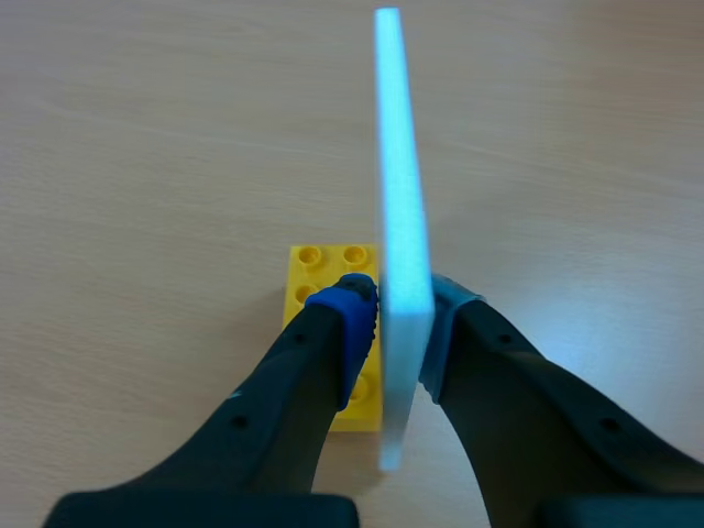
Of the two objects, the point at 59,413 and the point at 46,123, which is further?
the point at 46,123

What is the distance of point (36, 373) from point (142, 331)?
0.037 meters

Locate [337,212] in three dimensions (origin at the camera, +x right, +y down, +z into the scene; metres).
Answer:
(-0.009, -0.029, 0.204)

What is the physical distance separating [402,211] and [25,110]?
0.806 ft

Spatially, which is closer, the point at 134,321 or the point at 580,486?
the point at 580,486

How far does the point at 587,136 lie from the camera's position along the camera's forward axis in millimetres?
250

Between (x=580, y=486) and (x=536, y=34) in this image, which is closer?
(x=580, y=486)

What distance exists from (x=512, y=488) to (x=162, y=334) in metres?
0.131

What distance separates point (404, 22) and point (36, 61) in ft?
0.782

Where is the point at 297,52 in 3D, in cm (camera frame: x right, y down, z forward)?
(-3.8, -14.4, 27.9)

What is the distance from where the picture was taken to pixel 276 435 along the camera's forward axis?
0.078 meters

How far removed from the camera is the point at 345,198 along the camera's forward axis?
0.210m

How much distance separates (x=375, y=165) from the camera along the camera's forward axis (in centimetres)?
22.4

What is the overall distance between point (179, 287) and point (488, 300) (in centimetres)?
12.8

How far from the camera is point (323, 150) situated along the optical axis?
0.228 metres

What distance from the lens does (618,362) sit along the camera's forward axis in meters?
0.170

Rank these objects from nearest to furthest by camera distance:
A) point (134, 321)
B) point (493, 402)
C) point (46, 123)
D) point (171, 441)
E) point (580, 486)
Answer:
point (580, 486)
point (493, 402)
point (171, 441)
point (134, 321)
point (46, 123)

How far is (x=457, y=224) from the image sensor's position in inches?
8.05

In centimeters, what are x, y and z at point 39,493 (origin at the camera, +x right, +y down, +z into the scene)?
(-9.8, 6.8, 13.3)

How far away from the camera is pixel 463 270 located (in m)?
0.190

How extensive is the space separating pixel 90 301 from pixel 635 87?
0.338 metres

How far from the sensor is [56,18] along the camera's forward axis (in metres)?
0.284

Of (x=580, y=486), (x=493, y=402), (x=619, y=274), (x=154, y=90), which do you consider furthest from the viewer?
(x=154, y=90)
